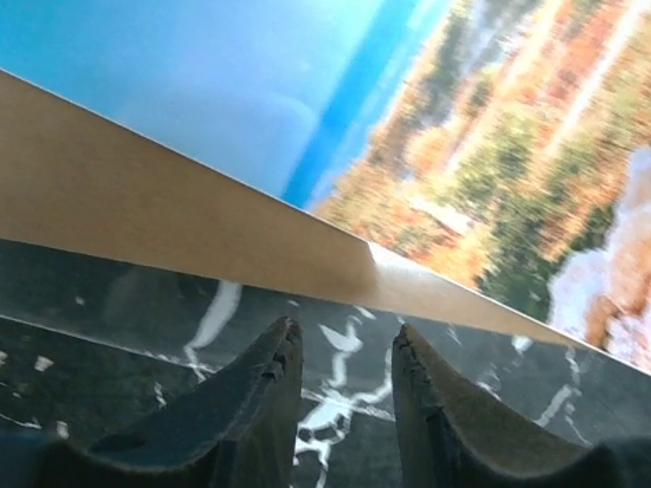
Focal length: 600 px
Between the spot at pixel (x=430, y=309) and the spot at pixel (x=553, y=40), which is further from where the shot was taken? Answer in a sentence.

In terms of distance to the camera, between the spot at pixel (x=553, y=40) and the spot at pixel (x=430, y=309) the larger belongs to the spot at pixel (x=430, y=309).

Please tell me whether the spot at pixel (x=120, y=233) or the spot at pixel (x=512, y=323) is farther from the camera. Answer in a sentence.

Measured from the camera, the farther of the spot at pixel (x=120, y=233) and the spot at pixel (x=512, y=323) is the spot at pixel (x=512, y=323).

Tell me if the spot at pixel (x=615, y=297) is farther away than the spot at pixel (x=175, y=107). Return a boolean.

true

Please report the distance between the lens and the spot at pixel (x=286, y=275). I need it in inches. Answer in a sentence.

Measured from the camera, the spot at pixel (x=286, y=275) is 6.3 inches away.

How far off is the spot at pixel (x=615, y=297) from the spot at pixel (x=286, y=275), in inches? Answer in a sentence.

The actual distance between the spot at pixel (x=286, y=275) and the spot at pixel (x=615, y=297) is close to 3.9 inches.

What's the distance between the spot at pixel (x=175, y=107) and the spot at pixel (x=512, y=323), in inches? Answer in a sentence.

Between the spot at pixel (x=175, y=107) and the spot at pixel (x=512, y=323), the distance is 4.4 inches.

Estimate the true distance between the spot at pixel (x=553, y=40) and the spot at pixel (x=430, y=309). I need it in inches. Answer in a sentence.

Measured point to point, the spot at pixel (x=553, y=40) and the spot at pixel (x=430, y=309) are 3.0 inches apart.

